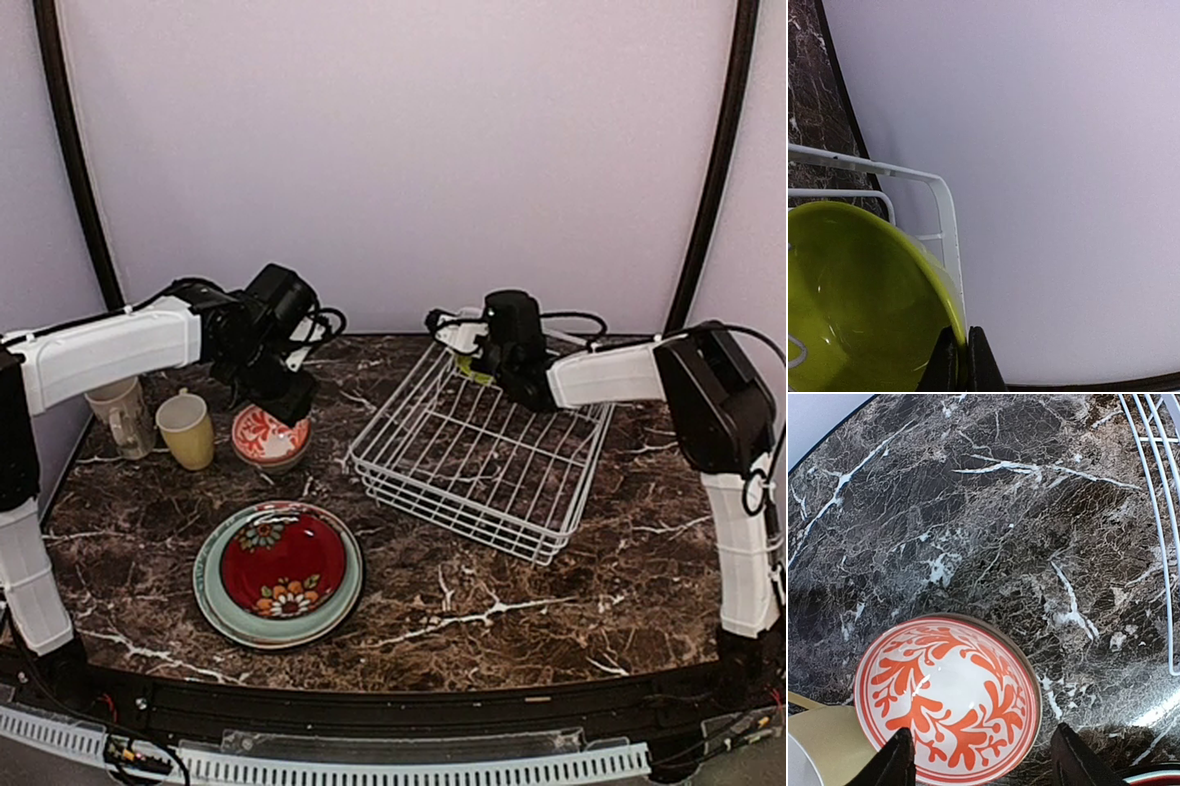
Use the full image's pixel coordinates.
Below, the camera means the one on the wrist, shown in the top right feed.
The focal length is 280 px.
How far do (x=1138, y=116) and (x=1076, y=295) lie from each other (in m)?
0.22

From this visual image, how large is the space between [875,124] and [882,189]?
76 millimetres

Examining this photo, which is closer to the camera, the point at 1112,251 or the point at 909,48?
the point at 909,48

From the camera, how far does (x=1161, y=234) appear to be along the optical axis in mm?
270

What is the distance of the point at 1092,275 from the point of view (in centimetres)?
31.1

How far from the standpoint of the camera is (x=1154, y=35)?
0.619ft

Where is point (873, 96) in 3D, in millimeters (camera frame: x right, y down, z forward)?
(-112, -104, 262)

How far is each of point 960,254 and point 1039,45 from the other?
0.24 metres

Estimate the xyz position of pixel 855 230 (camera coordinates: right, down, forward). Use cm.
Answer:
(-5.9, 1.6, 11.9)

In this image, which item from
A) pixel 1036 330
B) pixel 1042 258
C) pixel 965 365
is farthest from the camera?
pixel 1036 330

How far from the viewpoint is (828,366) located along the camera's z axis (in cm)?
11.6

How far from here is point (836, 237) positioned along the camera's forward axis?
11.9 centimetres

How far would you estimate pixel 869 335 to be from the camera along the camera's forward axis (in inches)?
5.15

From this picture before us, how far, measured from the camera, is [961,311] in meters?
0.09

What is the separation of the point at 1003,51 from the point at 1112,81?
0.10m

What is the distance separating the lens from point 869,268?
12.8 centimetres

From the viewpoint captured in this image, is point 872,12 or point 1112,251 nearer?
point 872,12
